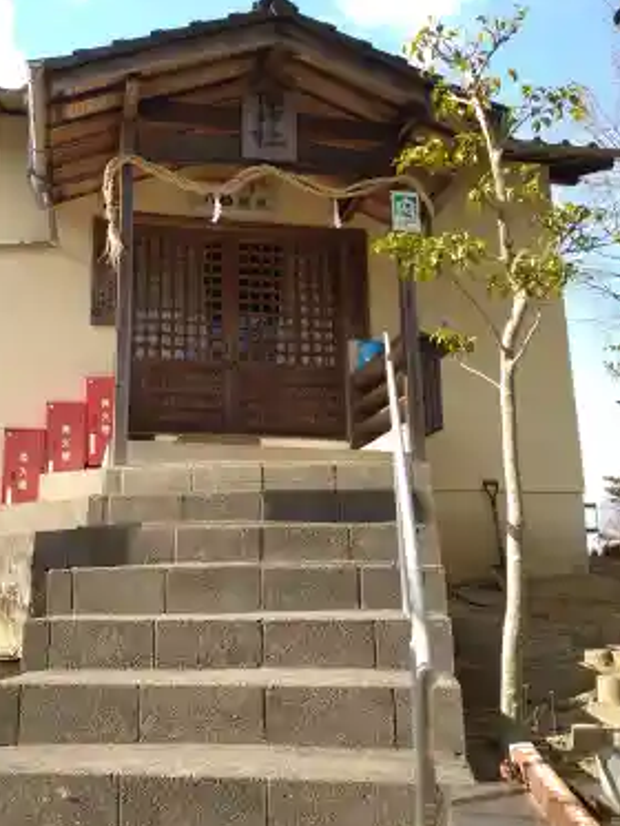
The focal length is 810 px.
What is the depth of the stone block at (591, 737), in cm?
368.2
